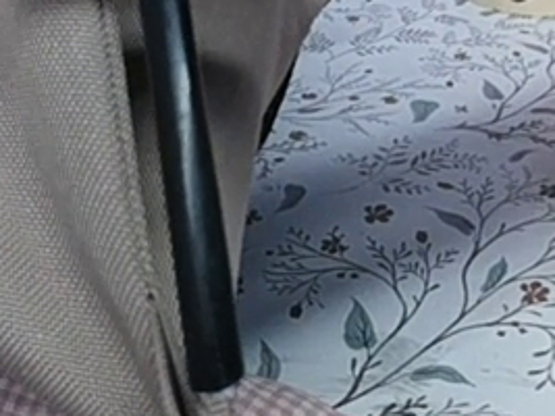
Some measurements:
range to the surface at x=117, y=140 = 9 cm
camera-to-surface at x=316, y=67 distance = 52 cm
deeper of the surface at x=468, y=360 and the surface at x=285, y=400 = the surface at x=468, y=360
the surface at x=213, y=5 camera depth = 11 cm
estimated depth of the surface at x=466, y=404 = 27 cm
